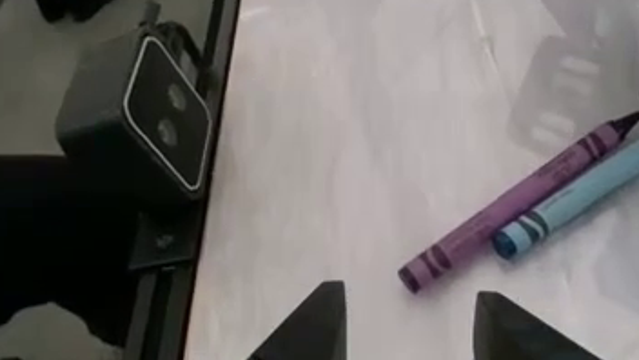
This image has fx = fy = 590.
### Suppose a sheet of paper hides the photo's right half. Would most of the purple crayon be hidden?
Yes

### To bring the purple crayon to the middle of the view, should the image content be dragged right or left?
Left

